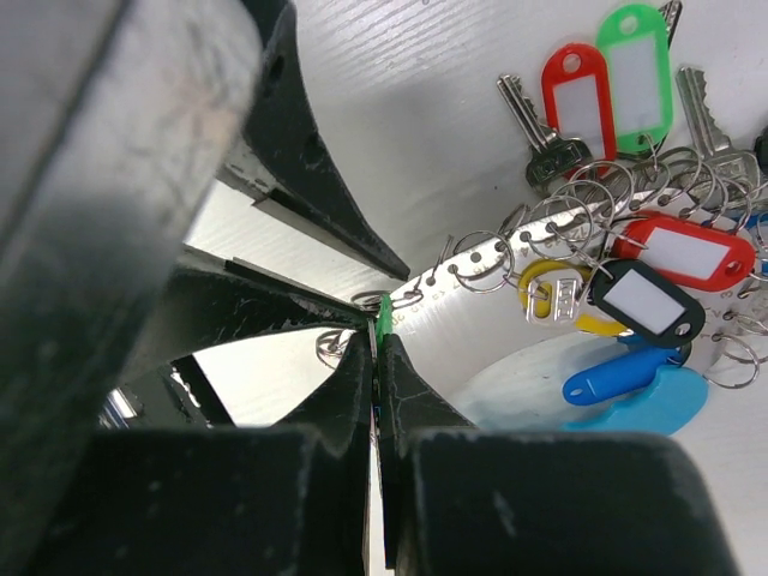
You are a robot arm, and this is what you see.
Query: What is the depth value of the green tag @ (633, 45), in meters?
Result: 0.160 meters.
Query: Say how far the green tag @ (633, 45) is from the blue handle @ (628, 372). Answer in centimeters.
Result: 12.5 centimeters.
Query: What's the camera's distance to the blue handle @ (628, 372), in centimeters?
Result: 19.3 centimeters.
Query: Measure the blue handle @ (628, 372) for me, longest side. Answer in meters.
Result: 0.049 meters.
